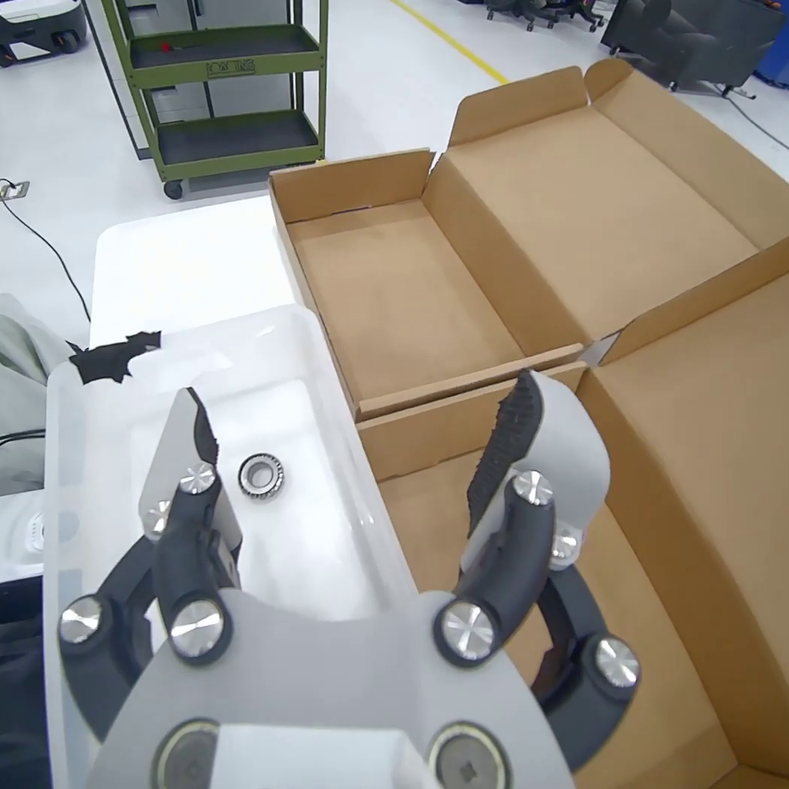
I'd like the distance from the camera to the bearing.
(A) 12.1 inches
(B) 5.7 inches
A
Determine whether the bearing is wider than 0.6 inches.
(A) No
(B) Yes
B
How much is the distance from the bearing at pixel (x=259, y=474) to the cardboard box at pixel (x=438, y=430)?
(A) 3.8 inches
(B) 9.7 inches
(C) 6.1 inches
C
